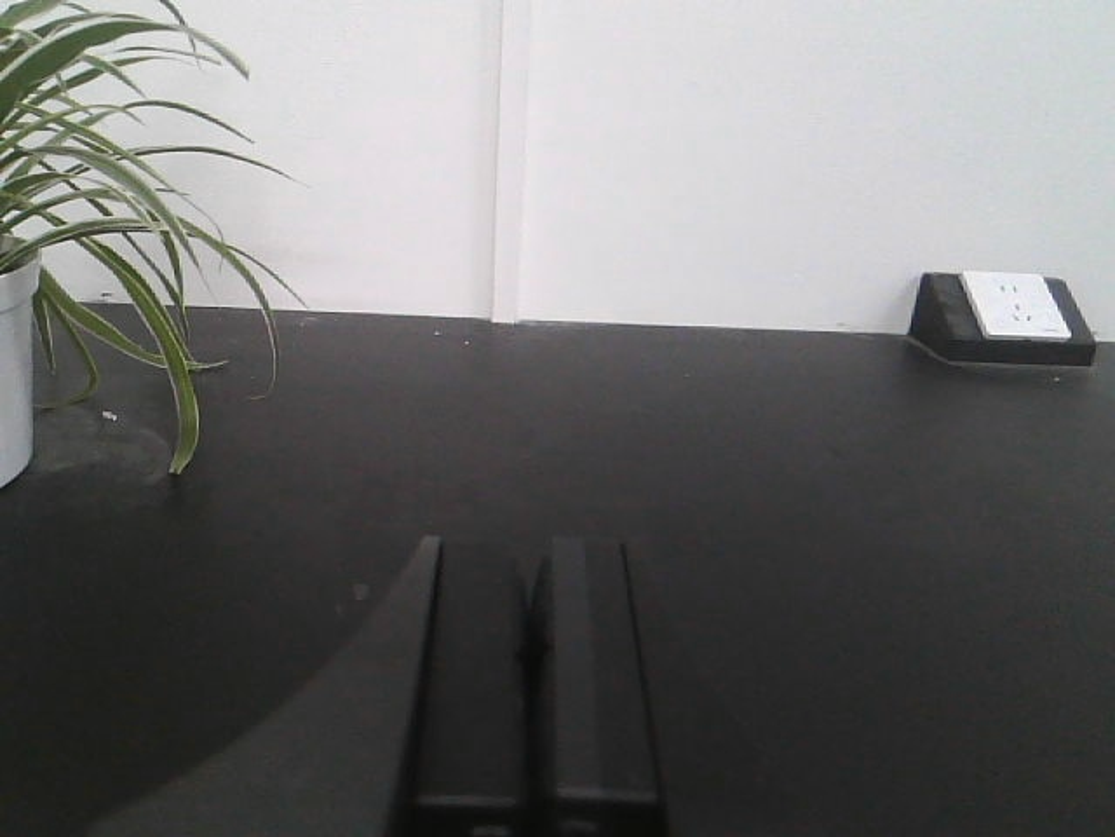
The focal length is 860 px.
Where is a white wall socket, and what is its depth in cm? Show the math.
Pixel: (1013, 304)
Endpoints: (971, 304), (1059, 307)
Span in the image = √((1059 - 971)² + (307 - 304)²) = 88 px
Actual span ≈ 8.8 cm
Distance = focal length × actual span / span in the image = 860 × 8.8 / 88 = 86.0 cm
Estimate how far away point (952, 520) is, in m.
0.538
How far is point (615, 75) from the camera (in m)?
0.819
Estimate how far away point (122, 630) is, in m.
0.397
